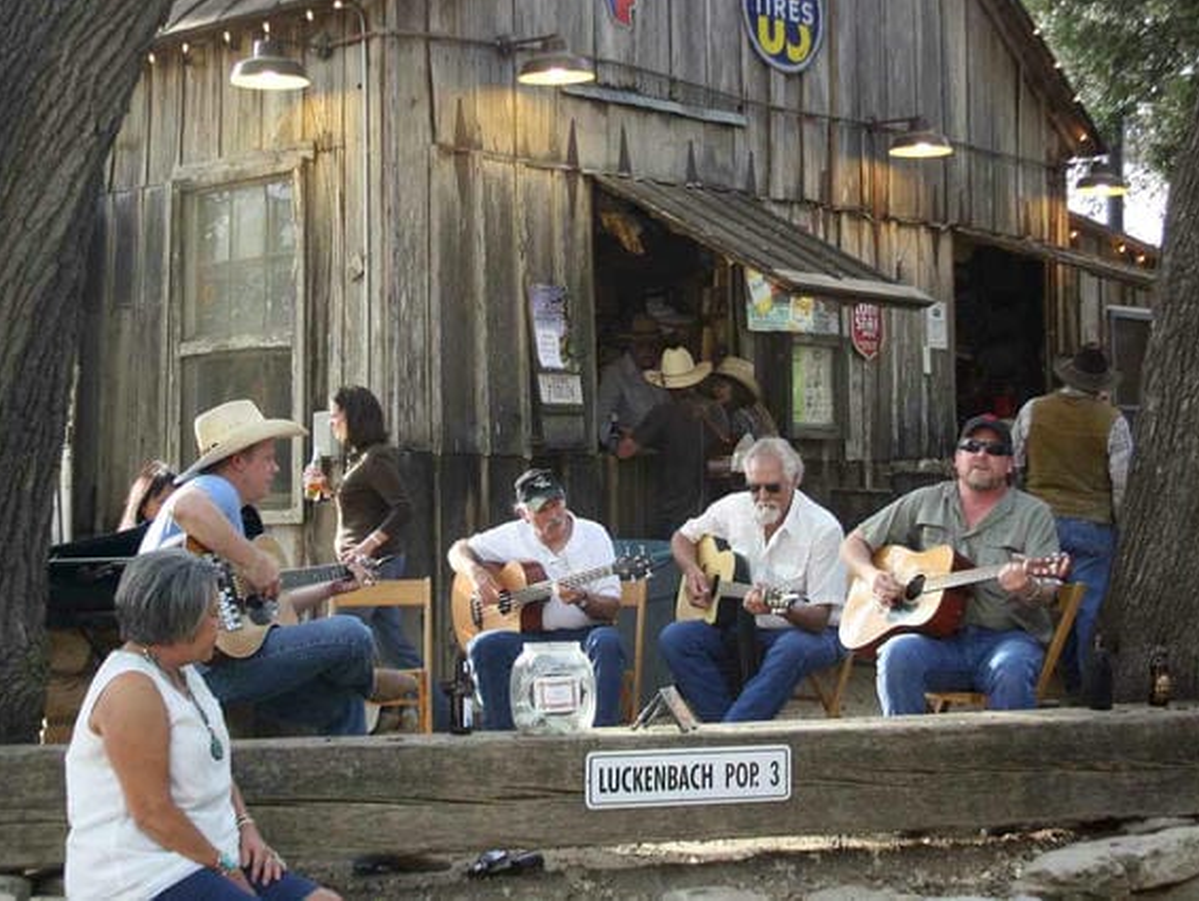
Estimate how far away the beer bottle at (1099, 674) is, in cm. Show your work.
Opposite edges: (1099, 637), (1097, 710)
True size ≈ 26.2 cm
Size in the image = √((1099 - 1097)² + (710 - 637)²) = 73 px
Focal length ≈ 1910 px
Distance = focal length × true size / size in the image = 1910 × 26.2 / 73 = 685.5 cm
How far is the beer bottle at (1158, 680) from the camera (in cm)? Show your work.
Opposite edges: (1162, 648), (1158, 707)
True size ≈ 21.9 cm
Size in the image = √((1162 - 1158)² + (707 - 648)²) = 59 px
Distance = focal length × true size / size in the image = 1910 × 21.9 / 59 = 709.0 cm
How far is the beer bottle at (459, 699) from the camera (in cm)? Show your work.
Opposite edges: (458, 655), (466, 733)
True size ≈ 25.1 cm
Size in the image = √((466 - 458)² + (733 - 655)²) = 78 px
Distance = focal length × true size / size in the image = 1910 × 25.1 / 78 = 614.6 cm
